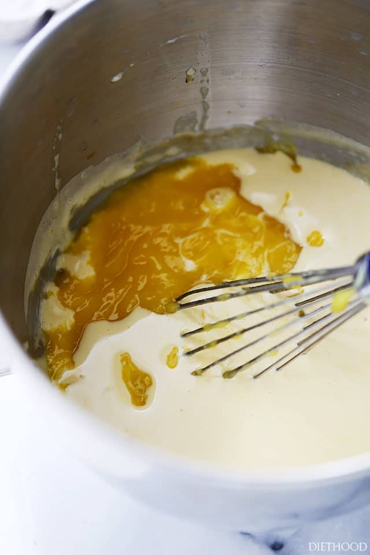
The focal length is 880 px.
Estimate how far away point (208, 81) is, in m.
0.484
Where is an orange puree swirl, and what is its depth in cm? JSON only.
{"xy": [165, 248], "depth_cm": 47.7}
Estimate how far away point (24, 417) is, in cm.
42.1
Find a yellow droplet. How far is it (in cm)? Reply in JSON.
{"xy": [135, 380], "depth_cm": 43.6}
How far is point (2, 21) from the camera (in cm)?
49.2
